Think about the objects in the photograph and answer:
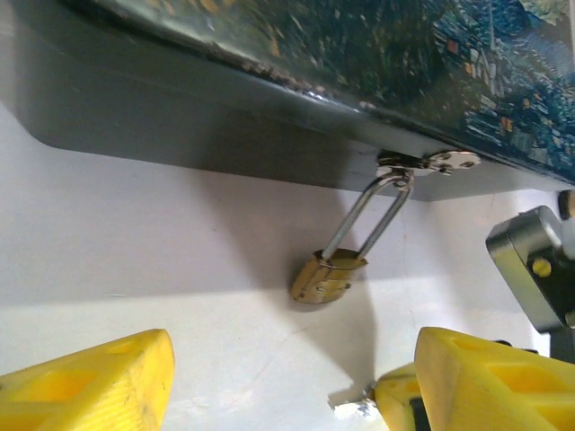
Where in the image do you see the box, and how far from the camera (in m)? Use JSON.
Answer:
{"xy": [359, 54], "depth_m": 0.083}

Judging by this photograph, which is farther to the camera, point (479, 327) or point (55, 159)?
point (479, 327)

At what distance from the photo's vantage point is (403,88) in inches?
3.64

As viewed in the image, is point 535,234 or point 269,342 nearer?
point 535,234

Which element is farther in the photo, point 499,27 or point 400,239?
point 400,239

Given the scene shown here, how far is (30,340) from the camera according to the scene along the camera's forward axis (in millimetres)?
108

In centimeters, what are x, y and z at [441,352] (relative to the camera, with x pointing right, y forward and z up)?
(3.4, 7.8, -3.1)

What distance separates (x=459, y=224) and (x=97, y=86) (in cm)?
26.5

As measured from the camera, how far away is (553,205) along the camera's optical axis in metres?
0.409

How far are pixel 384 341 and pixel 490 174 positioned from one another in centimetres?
11.2

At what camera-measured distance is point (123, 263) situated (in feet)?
0.411

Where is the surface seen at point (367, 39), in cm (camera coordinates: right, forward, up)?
(1.9, 8.5, 4.3)

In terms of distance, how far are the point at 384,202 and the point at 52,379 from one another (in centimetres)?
18.7

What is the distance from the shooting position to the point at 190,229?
0.142 m

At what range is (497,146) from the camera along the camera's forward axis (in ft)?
0.405

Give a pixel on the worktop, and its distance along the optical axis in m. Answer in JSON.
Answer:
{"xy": [136, 233], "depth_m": 0.129}

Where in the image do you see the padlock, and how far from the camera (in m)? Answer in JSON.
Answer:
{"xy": [328, 277], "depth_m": 0.156}

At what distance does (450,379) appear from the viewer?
74 mm

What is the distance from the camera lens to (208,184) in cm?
14.8

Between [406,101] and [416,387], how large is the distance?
14.4 centimetres
